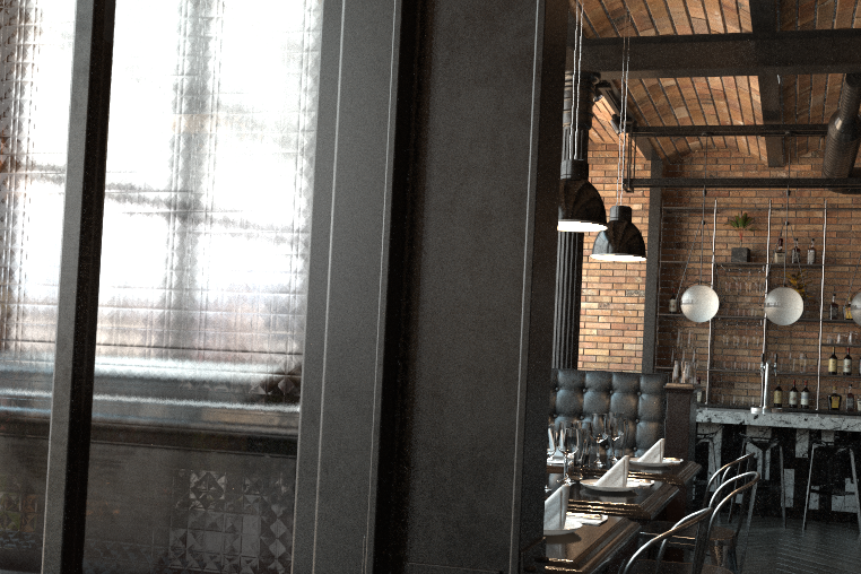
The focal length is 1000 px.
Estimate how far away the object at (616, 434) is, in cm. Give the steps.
Endpoints: (611, 412), (614, 459)
True span: about 24.2 cm
Apparent span = sqrt((614 - 611)^2 + (459 - 412)^2) = 47 px
Distance = focal length * true span / apparent span = 1000 * 24.2 / 47 = 514.9 cm
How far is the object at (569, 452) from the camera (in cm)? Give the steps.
Endpoints: (571, 422), (576, 482)
True span: about 24.2 cm
Apparent span = sqrt((576 - 571)^2 + (482 - 422)^2) = 60 px
Distance = focal length * true span / apparent span = 1000 * 24.2 / 60 = 403.3 cm
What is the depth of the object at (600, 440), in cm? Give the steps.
Endpoints: (598, 413), (603, 467)
True span: about 26.7 cm
Apparent span = sqrt((603 - 598)^2 + (467 - 413)^2) = 54 px
Distance = focal length * true span / apparent span = 1000 * 26.7 / 54 = 494.4 cm
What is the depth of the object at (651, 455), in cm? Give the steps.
Endpoints: (630, 464), (665, 446)
True span: about 19.6 cm
Apparent span = sqrt((665 - 630)^2 + (464 - 446)^2) = 39 px
Distance = focal length * true span / apparent span = 1000 * 19.6 / 39 = 502.6 cm
